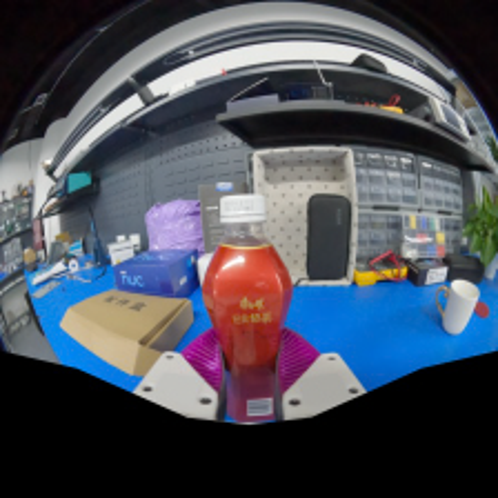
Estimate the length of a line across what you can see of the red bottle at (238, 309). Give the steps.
Real size: about 4.1 cm
Endpoints: (207, 309), (287, 309)
Apparent size = 287 - 207 = 80 px
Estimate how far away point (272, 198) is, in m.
0.534
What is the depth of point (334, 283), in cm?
46.5
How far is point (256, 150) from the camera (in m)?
0.687
